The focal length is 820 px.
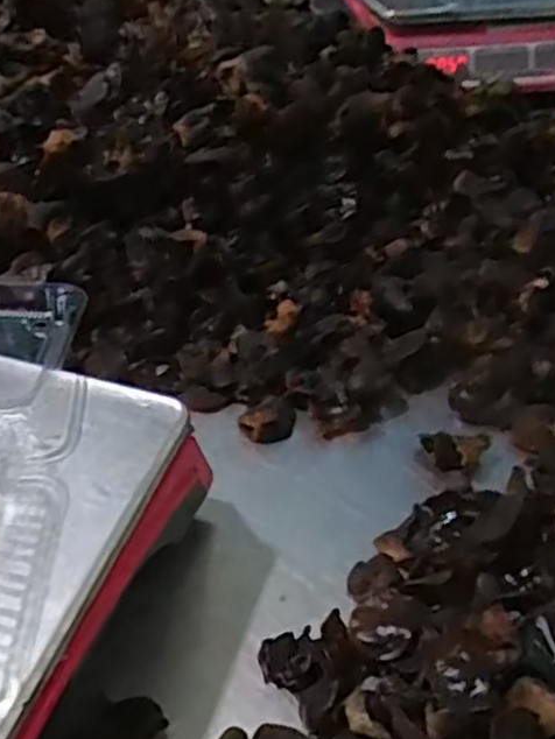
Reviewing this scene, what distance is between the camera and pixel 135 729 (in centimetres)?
38.1

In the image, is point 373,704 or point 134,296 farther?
point 134,296

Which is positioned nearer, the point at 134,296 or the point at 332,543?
the point at 332,543

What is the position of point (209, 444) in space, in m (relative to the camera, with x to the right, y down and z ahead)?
(-0.047, 0.051, 0.554)

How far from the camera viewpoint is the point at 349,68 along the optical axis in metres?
0.724

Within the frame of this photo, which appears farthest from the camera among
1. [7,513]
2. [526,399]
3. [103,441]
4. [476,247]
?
[476,247]

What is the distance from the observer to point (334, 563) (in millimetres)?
473

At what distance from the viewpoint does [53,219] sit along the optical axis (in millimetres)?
611

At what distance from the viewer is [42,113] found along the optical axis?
0.633 m

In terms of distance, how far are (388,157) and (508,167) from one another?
0.500ft

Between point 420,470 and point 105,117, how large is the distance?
0.360 m

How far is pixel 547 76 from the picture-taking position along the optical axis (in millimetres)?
988

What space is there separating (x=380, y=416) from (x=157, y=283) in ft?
0.628

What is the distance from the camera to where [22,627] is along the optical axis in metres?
0.320

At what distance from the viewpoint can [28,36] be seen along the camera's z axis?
2.185 ft

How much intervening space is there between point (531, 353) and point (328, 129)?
0.849 ft

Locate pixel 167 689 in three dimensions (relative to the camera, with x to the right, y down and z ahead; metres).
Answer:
(-0.056, 0.164, 0.413)

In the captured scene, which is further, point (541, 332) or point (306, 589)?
point (541, 332)

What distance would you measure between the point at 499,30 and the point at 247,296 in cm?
55.1

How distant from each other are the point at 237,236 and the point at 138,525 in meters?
0.316

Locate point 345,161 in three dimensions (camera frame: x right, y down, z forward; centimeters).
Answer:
(5.6, -17.0, 67.5)

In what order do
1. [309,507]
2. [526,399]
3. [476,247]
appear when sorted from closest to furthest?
[309,507] → [526,399] → [476,247]

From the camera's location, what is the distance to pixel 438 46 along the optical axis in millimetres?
942
